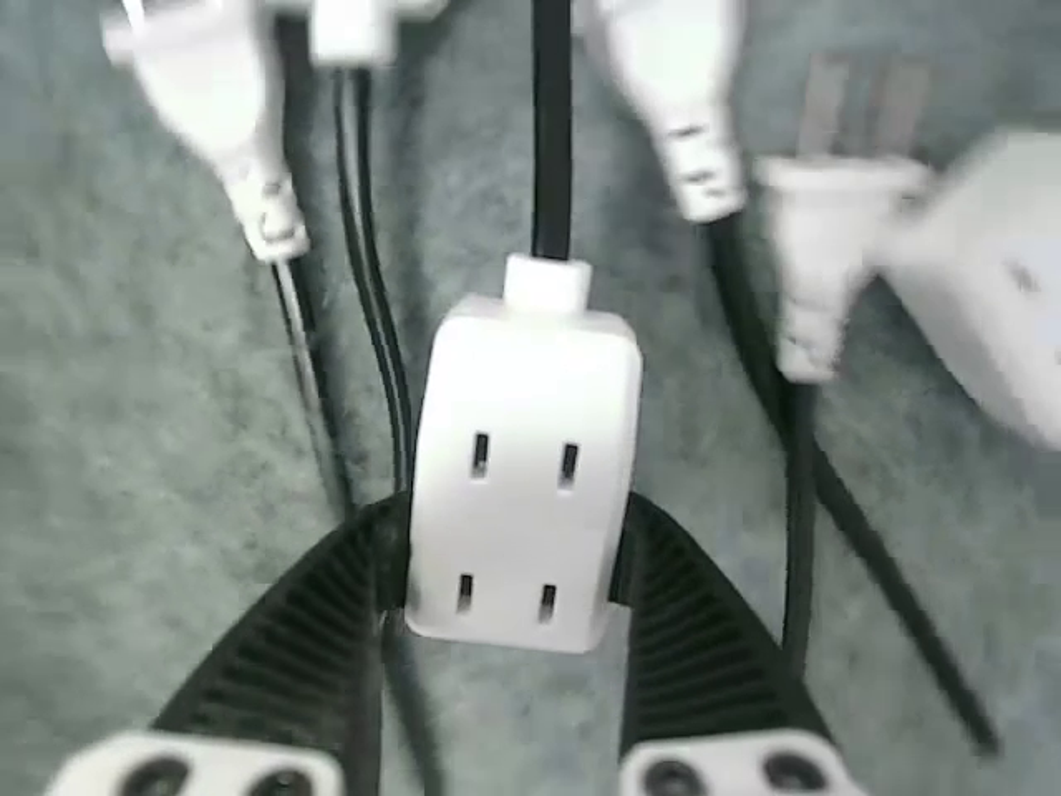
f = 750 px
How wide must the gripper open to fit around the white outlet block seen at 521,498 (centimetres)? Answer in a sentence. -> Side to side, the width of the white outlet block seen at 521,498 is about 3.2cm.
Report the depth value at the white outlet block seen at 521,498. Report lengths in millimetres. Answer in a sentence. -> The white outlet block seen at 521,498 is at a depth of 113mm.
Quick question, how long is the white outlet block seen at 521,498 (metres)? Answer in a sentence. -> Judging from the image, the white outlet block seen at 521,498 is about 0.060m long.
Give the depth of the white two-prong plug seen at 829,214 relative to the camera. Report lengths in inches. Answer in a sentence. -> Relative to the camera, the white two-prong plug seen at 829,214 sits at a depth of 5.1in.
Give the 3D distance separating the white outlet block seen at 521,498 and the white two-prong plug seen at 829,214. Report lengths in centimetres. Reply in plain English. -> Straight-line distance, the white outlet block seen at 521,498 to the white two-prong plug seen at 829,214: 7.2cm.
